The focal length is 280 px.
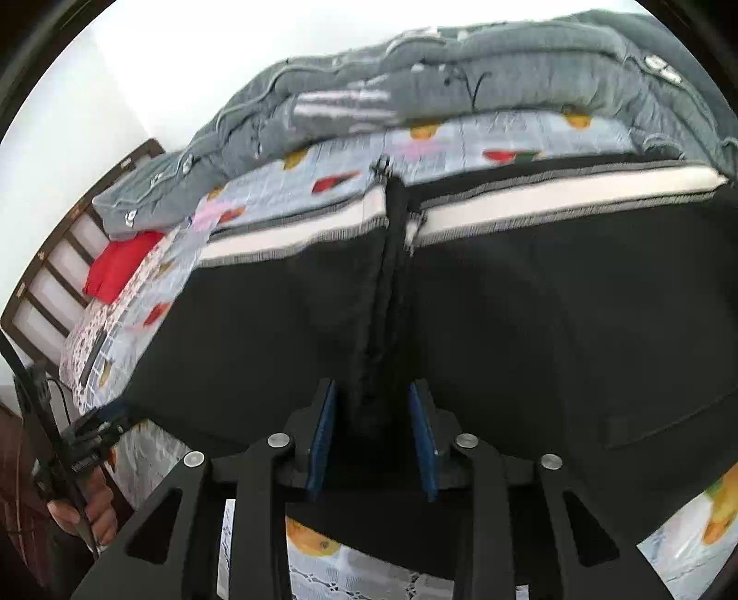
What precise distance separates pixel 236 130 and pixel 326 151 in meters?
0.277

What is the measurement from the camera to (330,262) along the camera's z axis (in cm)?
20.9

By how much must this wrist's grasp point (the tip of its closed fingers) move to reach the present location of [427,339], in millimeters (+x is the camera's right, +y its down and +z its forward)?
(29, -22, 29)

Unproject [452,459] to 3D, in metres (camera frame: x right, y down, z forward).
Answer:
(0.023, 0.043, 0.075)

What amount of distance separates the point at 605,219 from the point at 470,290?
0.396 feet

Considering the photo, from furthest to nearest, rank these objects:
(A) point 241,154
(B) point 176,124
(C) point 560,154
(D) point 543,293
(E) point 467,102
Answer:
(B) point 176,124, (A) point 241,154, (E) point 467,102, (C) point 560,154, (D) point 543,293

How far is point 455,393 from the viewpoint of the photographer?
5.25 inches

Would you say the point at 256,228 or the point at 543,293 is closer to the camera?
the point at 543,293

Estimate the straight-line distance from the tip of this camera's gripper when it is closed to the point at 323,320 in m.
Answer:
0.072

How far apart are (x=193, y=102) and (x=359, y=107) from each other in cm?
82.4

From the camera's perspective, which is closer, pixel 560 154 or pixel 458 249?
pixel 458 249

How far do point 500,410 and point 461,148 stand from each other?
33.7 centimetres

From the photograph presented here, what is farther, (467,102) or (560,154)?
(467,102)

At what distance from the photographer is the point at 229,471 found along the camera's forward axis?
6.8 cm

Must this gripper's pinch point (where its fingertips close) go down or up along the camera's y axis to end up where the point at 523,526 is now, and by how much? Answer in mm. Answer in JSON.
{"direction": "down", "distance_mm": 23}

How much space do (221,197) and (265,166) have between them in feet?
0.421

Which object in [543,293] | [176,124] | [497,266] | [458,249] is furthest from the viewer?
[176,124]

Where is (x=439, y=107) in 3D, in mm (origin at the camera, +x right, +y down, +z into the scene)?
(95, -304, 330)

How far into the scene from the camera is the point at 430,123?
14.38 inches

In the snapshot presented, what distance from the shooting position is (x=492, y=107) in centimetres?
31.2

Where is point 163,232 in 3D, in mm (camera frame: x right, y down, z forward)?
(-645, -249, 669)

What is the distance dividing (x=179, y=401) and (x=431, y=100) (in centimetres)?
46.9

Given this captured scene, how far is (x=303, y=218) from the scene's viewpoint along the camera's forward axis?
0.258m

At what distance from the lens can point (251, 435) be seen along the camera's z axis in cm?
15.3

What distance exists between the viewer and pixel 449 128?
0.351 meters

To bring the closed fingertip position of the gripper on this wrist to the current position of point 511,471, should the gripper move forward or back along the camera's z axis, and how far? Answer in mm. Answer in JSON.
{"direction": "back", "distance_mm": 62}

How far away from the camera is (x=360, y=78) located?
13.42 inches
